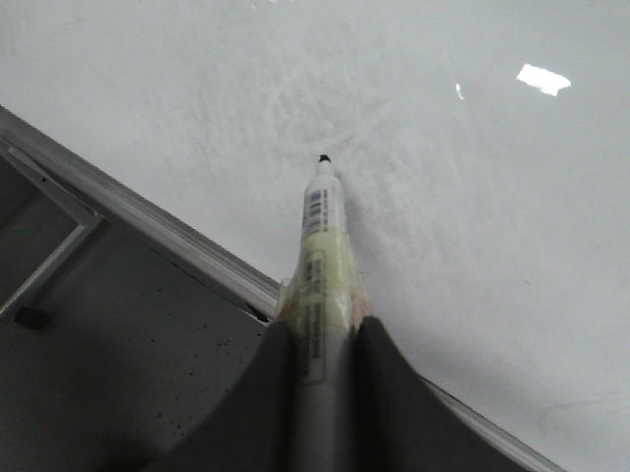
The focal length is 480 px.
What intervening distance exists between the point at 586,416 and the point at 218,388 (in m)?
0.950

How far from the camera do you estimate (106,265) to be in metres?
1.179

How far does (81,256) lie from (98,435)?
42.3 centimetres

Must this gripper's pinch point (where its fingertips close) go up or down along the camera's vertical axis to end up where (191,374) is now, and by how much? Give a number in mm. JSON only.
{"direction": "down", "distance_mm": 294}

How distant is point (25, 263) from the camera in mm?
1191

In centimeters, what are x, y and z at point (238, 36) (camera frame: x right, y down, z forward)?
(-3.6, -8.4, 21.5)

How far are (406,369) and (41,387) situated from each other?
3.967 feet

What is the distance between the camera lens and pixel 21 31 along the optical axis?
28.0cm

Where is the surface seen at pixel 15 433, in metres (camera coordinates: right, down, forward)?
(-0.646, 0.441, 1.031)

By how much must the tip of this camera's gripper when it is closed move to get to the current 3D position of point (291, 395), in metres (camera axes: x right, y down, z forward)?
(-0.006, 0.002, -0.021)

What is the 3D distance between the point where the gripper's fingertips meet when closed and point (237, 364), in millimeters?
1001

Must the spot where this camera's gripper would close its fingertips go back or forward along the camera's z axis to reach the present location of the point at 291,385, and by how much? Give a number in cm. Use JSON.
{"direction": "back", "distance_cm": 2.1}

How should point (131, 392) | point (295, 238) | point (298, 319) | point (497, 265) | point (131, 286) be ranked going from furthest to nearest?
point (131, 286)
point (131, 392)
point (295, 238)
point (497, 265)
point (298, 319)

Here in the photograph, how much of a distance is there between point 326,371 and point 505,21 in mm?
131

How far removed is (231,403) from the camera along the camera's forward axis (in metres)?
0.079

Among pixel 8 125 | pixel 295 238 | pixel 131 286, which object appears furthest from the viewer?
pixel 131 286

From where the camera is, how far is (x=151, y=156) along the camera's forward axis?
0.873 ft

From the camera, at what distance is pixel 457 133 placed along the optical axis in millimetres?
182

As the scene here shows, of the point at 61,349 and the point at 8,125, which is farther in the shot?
the point at 61,349

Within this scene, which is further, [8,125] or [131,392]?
[131,392]

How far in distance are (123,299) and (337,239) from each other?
1.124 meters

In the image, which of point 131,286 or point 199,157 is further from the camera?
point 131,286

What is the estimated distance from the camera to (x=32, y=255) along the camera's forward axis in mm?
1198

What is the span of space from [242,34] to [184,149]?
70 mm

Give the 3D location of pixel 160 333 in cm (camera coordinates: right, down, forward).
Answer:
(-36.1, 24.7, 110.7)

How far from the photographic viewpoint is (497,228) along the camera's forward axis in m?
0.187

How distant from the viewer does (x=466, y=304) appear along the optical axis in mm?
205
